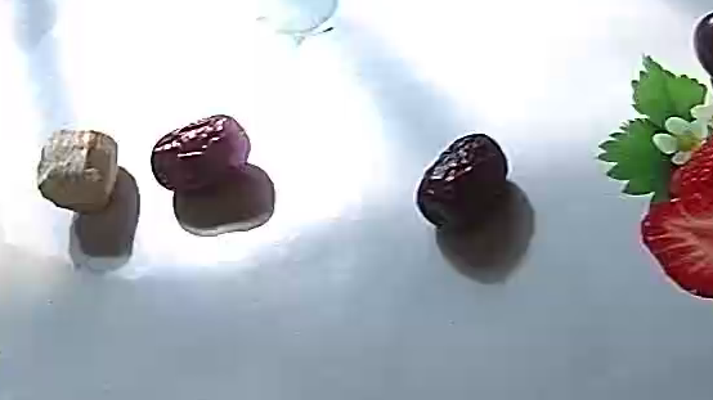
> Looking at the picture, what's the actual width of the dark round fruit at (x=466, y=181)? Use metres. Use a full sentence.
Width-wise, the dark round fruit at (x=466, y=181) comes in at 0.03 metres.
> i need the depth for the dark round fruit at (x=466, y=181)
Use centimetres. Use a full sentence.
Seen from the camera, the dark round fruit at (x=466, y=181) lies at a depth of 20 centimetres.
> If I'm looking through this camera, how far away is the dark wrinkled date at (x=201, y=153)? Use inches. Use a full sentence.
In camera coordinates, the dark wrinkled date at (x=201, y=153) has a depth of 9 inches.
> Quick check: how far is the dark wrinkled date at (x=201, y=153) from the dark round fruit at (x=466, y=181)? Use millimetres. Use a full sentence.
The distance from the dark wrinkled date at (x=201, y=153) to the dark round fruit at (x=466, y=181) is 81 millimetres.
